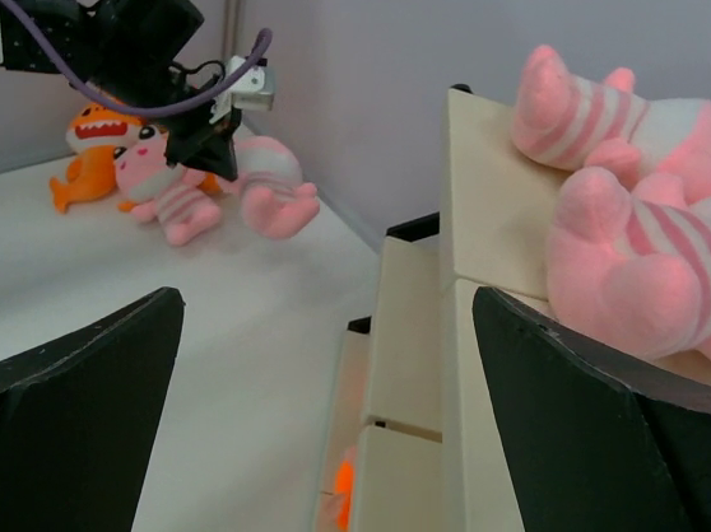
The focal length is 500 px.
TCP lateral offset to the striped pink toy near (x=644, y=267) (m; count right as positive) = 0.139
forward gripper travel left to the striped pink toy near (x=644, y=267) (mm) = 47
